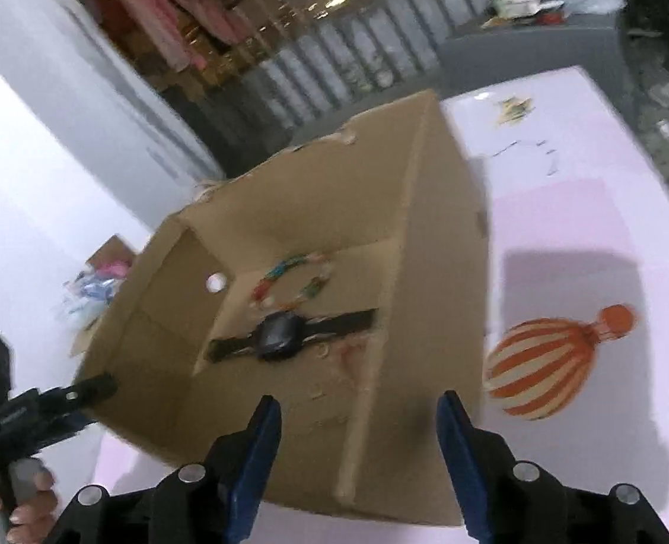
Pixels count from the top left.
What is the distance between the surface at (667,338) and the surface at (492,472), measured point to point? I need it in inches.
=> 5.8 inches.
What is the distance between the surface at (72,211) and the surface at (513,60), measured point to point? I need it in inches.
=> 63.1 inches.
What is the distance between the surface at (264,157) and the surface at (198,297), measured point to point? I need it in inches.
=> 73.9 inches.
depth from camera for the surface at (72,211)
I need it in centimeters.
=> 117.5 centimeters.
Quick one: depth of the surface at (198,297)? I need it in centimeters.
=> 36.2 centimeters.
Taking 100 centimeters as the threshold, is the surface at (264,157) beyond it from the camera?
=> Yes.
